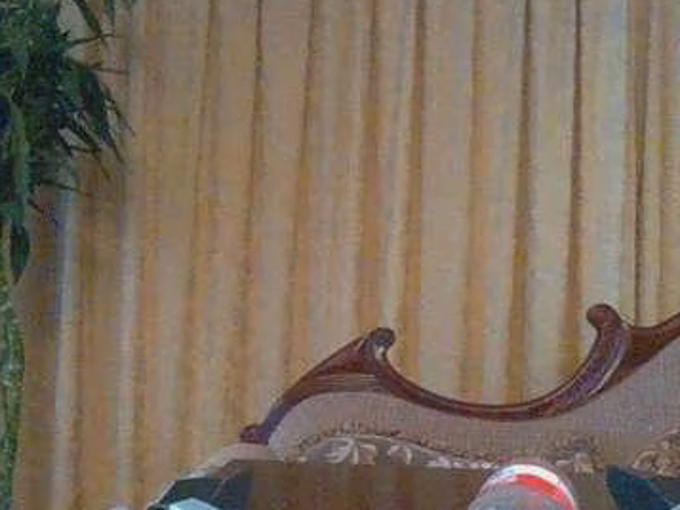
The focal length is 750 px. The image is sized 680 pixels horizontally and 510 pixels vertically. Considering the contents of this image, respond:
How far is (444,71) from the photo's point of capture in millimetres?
2469

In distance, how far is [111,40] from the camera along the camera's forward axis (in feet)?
8.42

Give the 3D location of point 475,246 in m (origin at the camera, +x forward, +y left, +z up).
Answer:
(2.421, -0.442, 0.026)

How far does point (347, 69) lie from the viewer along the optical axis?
2502 millimetres

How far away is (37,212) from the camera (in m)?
2.51

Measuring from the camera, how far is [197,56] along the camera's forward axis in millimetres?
2550

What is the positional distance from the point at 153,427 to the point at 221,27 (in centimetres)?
133.7

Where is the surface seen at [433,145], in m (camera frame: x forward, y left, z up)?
(2.453, -0.308, 0.353)

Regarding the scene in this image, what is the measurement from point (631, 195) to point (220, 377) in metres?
1.47

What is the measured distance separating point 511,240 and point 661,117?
0.64 m

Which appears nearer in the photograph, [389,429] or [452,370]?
[389,429]

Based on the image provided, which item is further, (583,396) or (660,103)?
(660,103)

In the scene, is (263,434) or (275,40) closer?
(263,434)

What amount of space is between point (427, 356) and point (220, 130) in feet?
3.30

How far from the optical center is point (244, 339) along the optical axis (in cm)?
249.8

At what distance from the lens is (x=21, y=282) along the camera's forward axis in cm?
254.4

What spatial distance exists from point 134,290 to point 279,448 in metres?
0.94

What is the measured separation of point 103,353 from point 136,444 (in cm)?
31.8

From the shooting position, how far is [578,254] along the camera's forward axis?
236.6 cm

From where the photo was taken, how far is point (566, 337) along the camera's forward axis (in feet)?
7.69

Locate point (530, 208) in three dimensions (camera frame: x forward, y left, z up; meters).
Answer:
(2.393, -0.616, 0.149)
